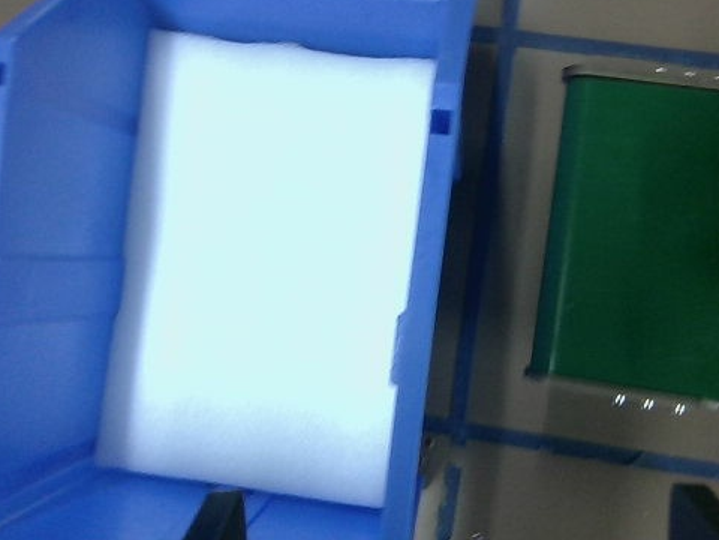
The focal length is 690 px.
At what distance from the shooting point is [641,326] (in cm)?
32.6

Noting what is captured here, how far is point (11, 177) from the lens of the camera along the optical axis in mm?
314

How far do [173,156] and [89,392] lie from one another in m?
0.139

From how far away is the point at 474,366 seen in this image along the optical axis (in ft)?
1.328

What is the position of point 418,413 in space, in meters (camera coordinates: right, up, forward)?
(0.024, -0.057, 0.278)

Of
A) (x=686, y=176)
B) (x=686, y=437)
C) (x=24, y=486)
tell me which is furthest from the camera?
(x=686, y=437)

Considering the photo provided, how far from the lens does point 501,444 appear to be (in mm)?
402

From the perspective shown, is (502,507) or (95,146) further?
(502,507)

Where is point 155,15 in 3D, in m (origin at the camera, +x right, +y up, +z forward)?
(-0.115, 0.143, 0.395)

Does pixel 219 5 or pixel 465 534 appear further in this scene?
pixel 465 534

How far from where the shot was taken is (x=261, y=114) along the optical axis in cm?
39.5

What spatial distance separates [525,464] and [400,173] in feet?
0.599

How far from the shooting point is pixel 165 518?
1.177ft

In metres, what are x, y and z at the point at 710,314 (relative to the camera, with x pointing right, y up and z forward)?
(0.167, -0.021, 0.322)

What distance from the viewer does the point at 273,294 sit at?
0.395m

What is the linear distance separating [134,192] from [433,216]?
206 millimetres

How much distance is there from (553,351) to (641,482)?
11.9 cm

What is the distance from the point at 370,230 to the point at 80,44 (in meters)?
0.173

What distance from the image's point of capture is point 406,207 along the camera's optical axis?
382 millimetres

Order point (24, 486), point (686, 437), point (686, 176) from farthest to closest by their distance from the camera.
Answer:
point (686, 437) > point (24, 486) > point (686, 176)

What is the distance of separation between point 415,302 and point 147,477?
0.725ft

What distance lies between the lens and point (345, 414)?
15.29 inches

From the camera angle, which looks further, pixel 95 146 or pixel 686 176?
pixel 95 146
